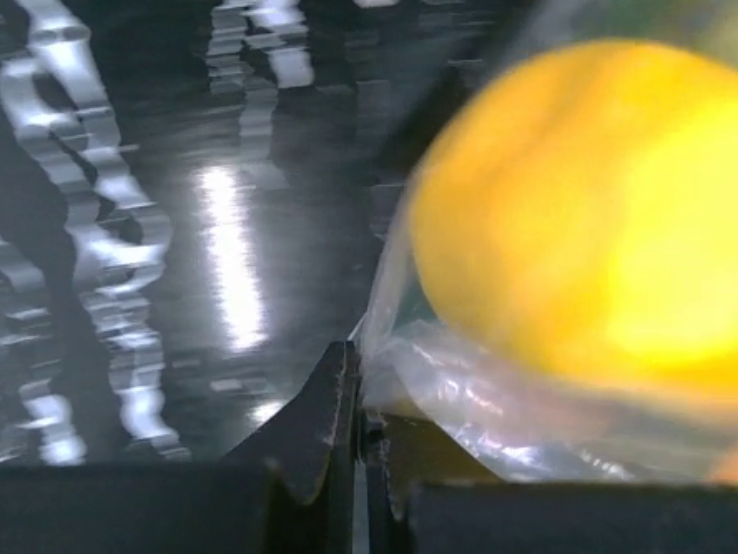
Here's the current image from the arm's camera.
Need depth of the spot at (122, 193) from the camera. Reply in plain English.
The spot at (122, 193) is at a depth of 20.7 centimetres.
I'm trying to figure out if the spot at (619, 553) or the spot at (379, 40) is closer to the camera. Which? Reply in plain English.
In the depth comparison of the spot at (619, 553) and the spot at (379, 40), the closer one is the spot at (619, 553).
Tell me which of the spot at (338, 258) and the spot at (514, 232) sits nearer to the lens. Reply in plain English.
From the camera's viewpoint, the closer of the spot at (338, 258) and the spot at (514, 232) is the spot at (514, 232).
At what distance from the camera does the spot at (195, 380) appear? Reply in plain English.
The image puts the spot at (195, 380) at a depth of 22.0 centimetres.
